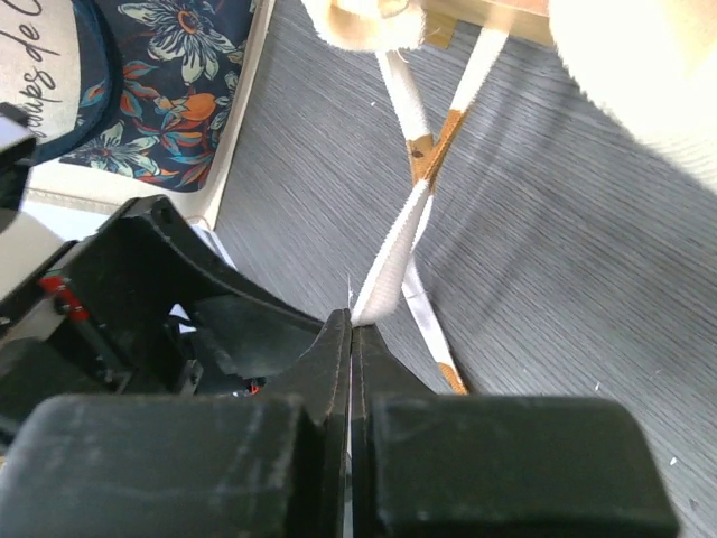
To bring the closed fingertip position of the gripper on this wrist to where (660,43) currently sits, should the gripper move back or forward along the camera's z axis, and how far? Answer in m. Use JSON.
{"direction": "back", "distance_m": 0.089}

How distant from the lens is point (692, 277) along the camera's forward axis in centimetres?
15.2

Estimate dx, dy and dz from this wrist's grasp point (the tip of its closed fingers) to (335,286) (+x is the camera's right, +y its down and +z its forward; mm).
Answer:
(-15, -5, 169)

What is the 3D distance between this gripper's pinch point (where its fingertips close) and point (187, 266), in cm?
8.6

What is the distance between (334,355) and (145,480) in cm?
7.1

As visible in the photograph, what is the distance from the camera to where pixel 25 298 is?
0.148 metres

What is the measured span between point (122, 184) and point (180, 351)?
0.887 feet

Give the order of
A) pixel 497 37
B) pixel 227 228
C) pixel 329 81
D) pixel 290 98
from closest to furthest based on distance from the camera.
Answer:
1. pixel 497 37
2. pixel 329 81
3. pixel 290 98
4. pixel 227 228

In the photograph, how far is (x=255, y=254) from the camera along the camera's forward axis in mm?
415

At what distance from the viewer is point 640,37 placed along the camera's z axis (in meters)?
0.063

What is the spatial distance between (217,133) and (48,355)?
31.7cm

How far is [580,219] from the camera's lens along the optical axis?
182mm

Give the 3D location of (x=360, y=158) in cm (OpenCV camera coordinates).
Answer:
(0.0, -7.3, 29.1)

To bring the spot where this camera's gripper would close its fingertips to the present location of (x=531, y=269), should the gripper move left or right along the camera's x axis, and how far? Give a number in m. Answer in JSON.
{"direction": "right", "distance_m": 0.081}

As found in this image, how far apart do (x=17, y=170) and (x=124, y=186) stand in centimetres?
29.4

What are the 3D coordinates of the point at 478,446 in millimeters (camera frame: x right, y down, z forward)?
(9, 13, 32)

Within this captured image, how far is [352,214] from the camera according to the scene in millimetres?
300

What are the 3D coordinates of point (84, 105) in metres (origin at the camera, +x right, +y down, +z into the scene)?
(-0.194, -0.115, 0.306)

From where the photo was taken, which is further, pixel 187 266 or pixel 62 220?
pixel 62 220

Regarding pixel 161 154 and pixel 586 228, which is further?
pixel 161 154

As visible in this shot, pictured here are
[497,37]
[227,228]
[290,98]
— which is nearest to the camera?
[497,37]

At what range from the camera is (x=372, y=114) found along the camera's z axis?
27.8 centimetres

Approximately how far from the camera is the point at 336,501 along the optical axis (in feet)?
0.228

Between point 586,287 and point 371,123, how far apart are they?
0.165 meters

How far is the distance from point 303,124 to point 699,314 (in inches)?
11.07

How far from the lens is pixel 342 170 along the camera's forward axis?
305 millimetres

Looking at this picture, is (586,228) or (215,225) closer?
(586,228)
